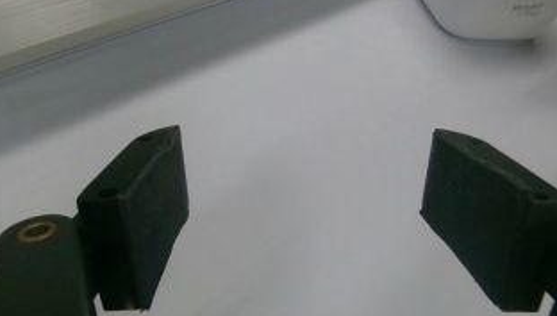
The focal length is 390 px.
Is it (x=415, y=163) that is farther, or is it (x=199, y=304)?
(x=415, y=163)

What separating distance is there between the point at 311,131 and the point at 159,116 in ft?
0.282

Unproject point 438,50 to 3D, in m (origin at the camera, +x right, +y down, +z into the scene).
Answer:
(0.123, -0.083, 0.299)

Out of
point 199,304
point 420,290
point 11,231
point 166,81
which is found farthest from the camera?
point 166,81

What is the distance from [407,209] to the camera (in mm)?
213

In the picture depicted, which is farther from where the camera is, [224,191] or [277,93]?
[277,93]

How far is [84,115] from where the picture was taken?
20.1 centimetres

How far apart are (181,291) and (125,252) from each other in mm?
99

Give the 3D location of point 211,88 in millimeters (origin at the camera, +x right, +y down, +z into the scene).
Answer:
(-39, -41, 230)

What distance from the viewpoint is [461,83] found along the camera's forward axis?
284mm

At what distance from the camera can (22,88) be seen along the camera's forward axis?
20.2cm

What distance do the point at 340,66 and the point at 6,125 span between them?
0.642 feet

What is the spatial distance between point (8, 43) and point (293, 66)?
15.8cm

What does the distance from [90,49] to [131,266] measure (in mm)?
189

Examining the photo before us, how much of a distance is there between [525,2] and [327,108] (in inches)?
6.77

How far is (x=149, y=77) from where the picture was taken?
0.224 m

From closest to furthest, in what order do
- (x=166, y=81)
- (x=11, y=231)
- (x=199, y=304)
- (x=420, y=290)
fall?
(x=11, y=231)
(x=199, y=304)
(x=420, y=290)
(x=166, y=81)

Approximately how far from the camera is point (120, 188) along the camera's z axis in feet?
0.247

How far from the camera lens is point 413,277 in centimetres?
19.2

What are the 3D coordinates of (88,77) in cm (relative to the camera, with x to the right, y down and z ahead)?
(-10.5, -4.4, 21.4)

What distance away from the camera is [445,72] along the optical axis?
0.940ft

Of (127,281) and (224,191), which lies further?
(224,191)

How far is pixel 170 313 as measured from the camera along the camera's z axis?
15.9 cm
